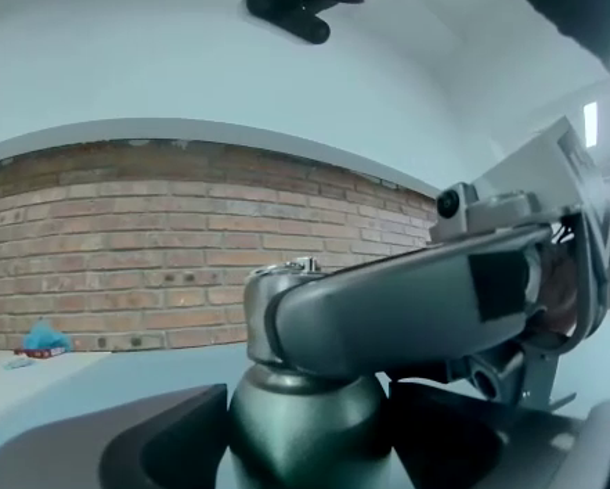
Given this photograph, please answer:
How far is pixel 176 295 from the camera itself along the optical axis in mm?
521

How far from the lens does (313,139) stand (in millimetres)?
691

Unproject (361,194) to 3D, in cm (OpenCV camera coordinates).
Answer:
(24.4, -22.2, 89.9)

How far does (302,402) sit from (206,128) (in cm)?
72.2

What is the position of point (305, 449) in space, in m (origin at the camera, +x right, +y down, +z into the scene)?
(-0.001, 0.087, 0.063)

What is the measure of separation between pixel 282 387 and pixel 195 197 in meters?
0.663

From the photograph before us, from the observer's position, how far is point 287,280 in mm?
82

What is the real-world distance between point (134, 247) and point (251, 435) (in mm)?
638

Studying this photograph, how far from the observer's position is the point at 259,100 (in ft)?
2.116

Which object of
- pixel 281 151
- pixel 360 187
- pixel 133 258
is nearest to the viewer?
pixel 133 258

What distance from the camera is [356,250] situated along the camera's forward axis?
2.678ft

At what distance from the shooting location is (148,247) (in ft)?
1.713

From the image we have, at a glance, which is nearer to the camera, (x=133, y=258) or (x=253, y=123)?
(x=133, y=258)

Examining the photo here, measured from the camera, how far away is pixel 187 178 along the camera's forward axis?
616mm

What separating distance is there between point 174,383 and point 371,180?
3.316 feet

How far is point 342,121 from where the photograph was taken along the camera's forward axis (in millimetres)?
778

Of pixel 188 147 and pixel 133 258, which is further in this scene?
pixel 188 147

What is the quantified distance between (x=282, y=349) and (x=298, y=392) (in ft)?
0.089

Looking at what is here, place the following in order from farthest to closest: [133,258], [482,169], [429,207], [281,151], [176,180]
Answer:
[482,169] > [429,207] > [281,151] > [176,180] > [133,258]

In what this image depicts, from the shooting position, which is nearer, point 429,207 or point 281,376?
point 281,376

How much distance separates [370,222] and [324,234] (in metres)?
0.244

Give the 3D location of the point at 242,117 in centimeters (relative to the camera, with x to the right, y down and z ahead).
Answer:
(-18.8, -39.6, 60.3)

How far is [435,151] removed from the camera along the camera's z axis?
1067 mm
